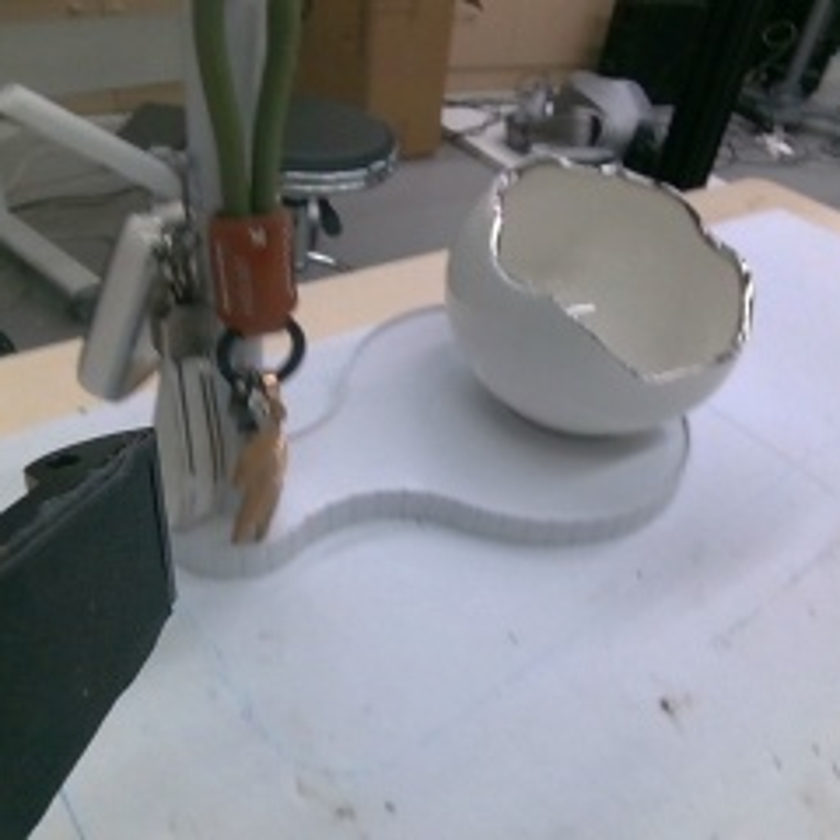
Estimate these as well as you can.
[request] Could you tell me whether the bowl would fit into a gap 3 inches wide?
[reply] No
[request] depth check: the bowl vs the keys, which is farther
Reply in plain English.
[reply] It's the bowl.
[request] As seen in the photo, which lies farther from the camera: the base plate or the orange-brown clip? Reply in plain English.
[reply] The more distant is the base plate.
